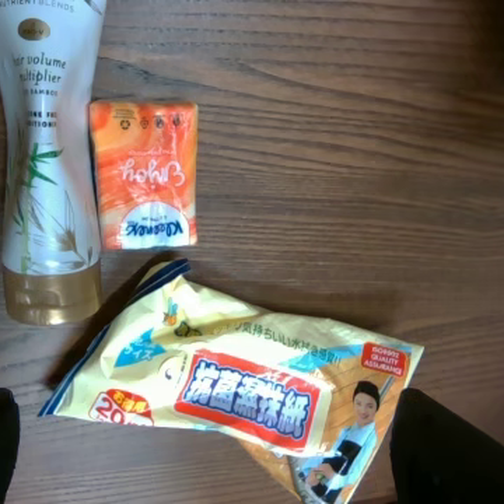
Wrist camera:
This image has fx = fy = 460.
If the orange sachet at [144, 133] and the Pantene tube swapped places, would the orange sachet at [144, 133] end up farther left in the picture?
yes

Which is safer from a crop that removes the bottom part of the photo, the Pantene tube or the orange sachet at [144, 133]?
the Pantene tube

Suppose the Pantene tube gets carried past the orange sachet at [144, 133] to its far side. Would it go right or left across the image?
right

